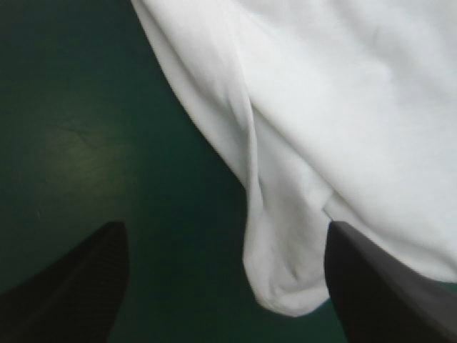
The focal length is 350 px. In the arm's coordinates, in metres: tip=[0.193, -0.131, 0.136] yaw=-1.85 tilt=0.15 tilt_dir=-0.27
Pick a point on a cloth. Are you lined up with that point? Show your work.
Cloth: pixel (324, 99)
Where the gripper would land: (228, 191)
Gap right in the picture ≈ 0.045 m
Gap up in the picture ≈ 0.045 m
Picture right, in the arm's axes = (cos(yaw), sin(yaw)) = (cos(-1.85), sin(-1.85)) = (-0.276, -0.961)
Picture up, in the arm's axes = (-sin(yaw), cos(yaw)) = (0.961, -0.276)
Move = gap right × picture right + gap up × picture up = 0.045 × (-0.276, -0.961) + 0.045 × (0.961, -0.276) = (0.031, -0.056) m
Goal = tip + move = (0.193, -0.131) + (0.031, -0.056) = (0.224, -0.187) m
Distance to move = √(0.031² + (-0.056)²) = 0.064 m
Lined up (within 0.02 m)? 0.064 ≥ 0.02, so no
